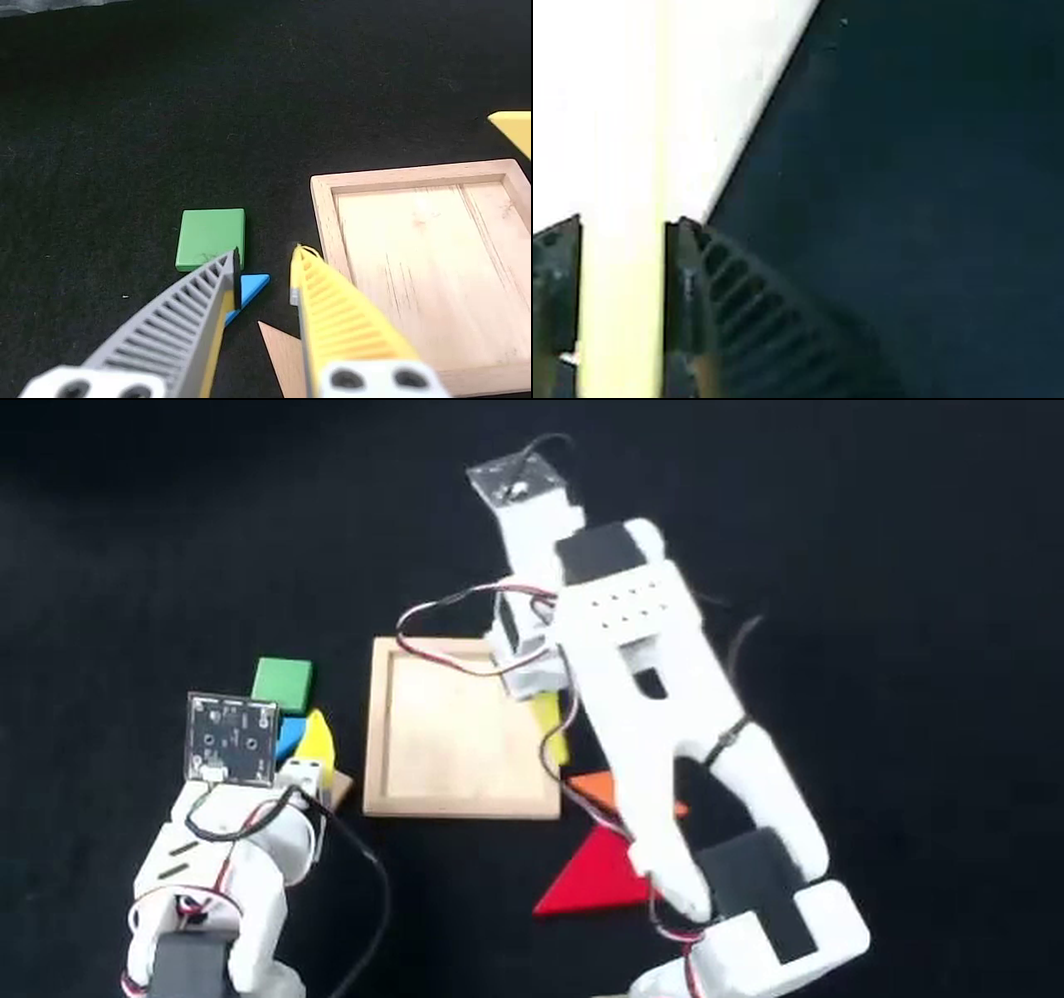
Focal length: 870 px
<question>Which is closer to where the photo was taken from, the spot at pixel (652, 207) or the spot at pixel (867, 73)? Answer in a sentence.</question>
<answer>It's the spot at pixel (652, 207).</answer>
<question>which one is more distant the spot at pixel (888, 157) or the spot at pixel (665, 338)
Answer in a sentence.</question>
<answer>The spot at pixel (888, 157), it's more distant.</answer>
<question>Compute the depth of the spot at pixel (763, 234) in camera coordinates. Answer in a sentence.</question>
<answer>The spot at pixel (763, 234) sits about 7.7 inches away.</answer>
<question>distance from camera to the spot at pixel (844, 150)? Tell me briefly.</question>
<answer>7.5 inches, roughly.</answer>
